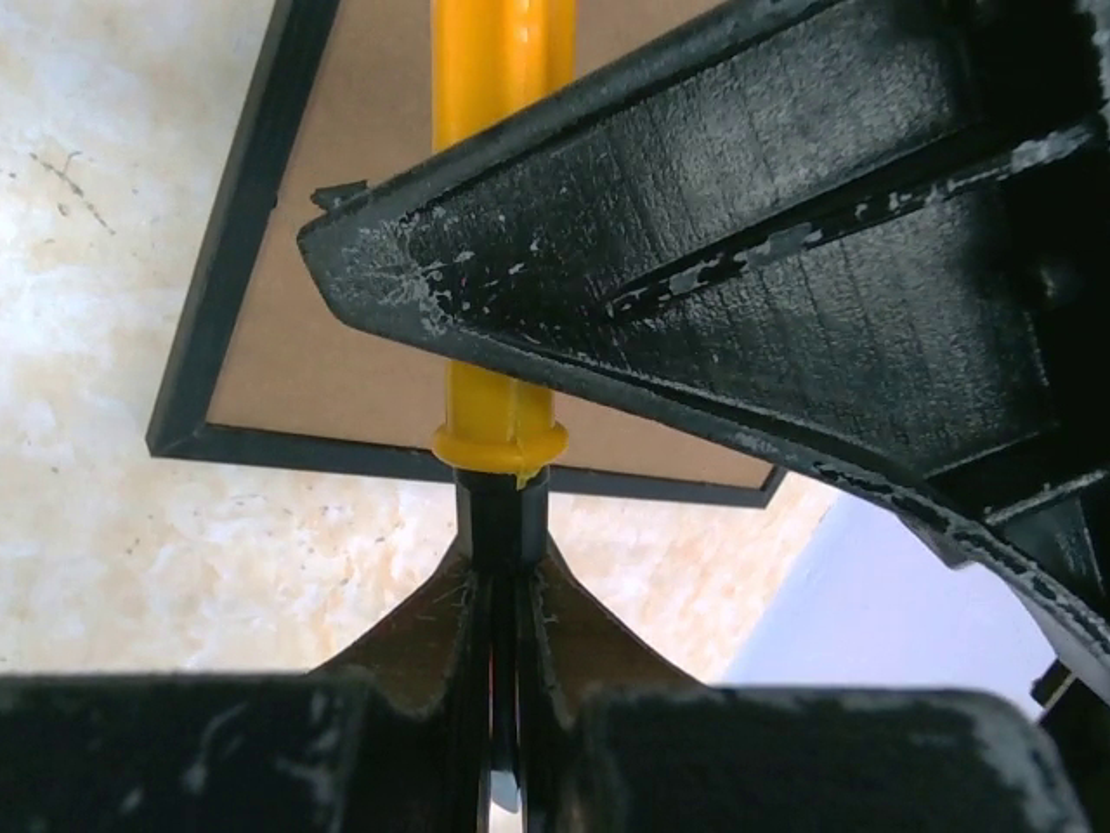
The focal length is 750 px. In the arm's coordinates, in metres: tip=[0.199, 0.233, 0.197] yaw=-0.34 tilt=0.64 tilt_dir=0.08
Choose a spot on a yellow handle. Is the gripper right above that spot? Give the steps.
Yellow handle: at (503, 39)
Spot straight below the gripper: (240, 242)
Gap right in the picture ≈ -0.010 m (as if seen from straight overhead; perspective puts the point's pixel right of the landing spot)
Gap up in the picture ≈ 0.090 m
Picture right, in the arm's axes = (cos(yaw), sin(yaw)) = (cos(-0.34), sin(-0.34)) = (0.943, -0.333)
Picture up, in the arm's axes = (-sin(yaw), cos(yaw)) = (0.333, 0.943)
Move = gap right × picture right + gap up × picture up = -0.010 × (0.943, -0.333) + 0.090 × (0.333, 0.943) = (0.021, 0.088) m
New position = tip + move = (0.199, 0.233) + (0.021, 0.088) = (0.220, 0.321) m
Distance to move = √(0.021² + 0.088²) = 0.090 m
Lined up (within 0.02 m)? 0.090 ≥ 0.02, so no
